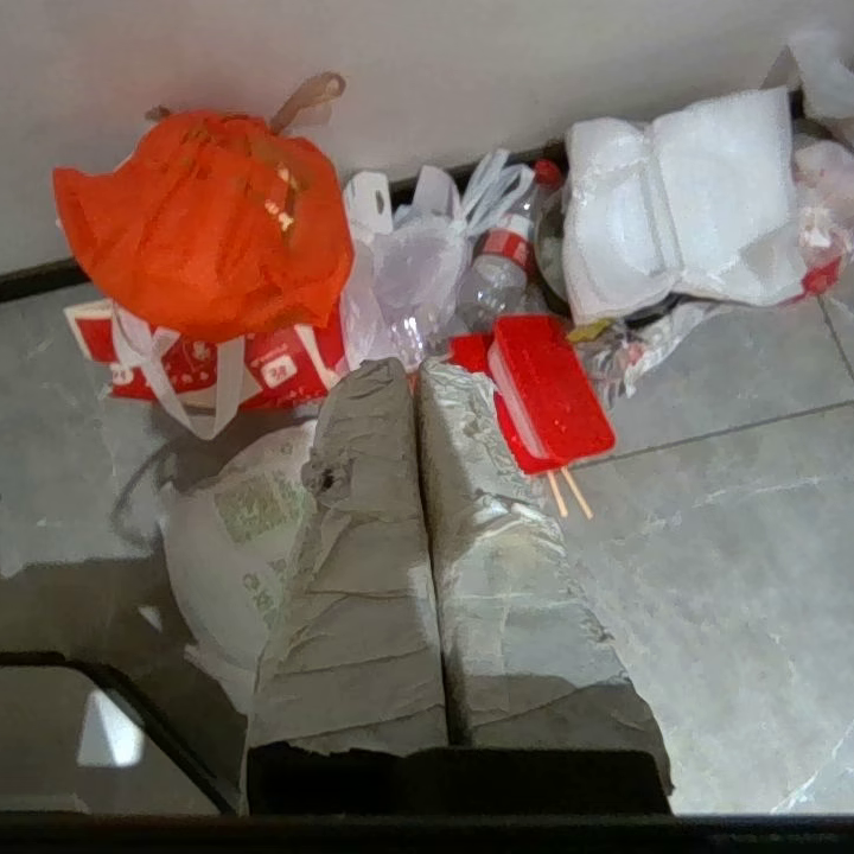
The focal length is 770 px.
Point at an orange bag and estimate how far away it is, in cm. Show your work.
Location: (205, 229)
Edge pixels: (68, 240), (341, 197)
Apparent span = √((341 − 68)² + (240 − 197)²) = 276 px
Physical span ≈ 23.1 cm
Distance from the camera = focal length × physical span ÷ apparent span = 770 × 23.1 ÷ 276 = 64.4 cm
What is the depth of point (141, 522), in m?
0.85
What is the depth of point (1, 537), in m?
0.85
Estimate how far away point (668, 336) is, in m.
0.83
